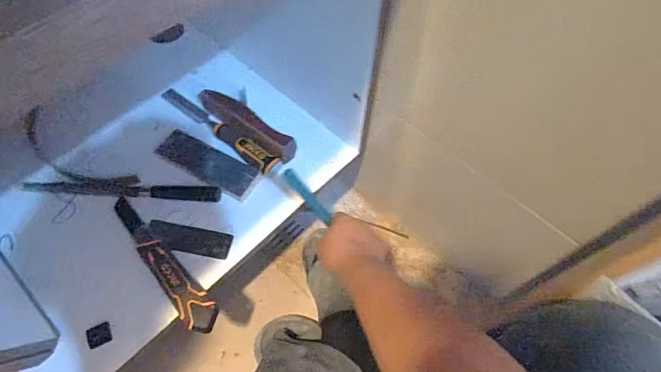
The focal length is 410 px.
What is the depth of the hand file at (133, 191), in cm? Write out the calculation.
Edges: (23, 187), (221, 194)
Physical span across the view ~ 32.5 cm
Span in the image = sqrt((221 - 23)**2 + (194 - 187)**2) = 198 px
Depth = focal length * physical span / span in the image = 410 * 32.5 / 198 = 67.3 cm
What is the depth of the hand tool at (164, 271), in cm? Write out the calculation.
Edges: (116, 201), (211, 330)
Physical span across the view ~ 23.8 cm
Span in the image = sqrt((211 - 116)**2 + (330 - 201)**2) = 160 px
Depth = focal length * physical span / span in the image = 410 * 23.8 / 160 = 61.0 cm
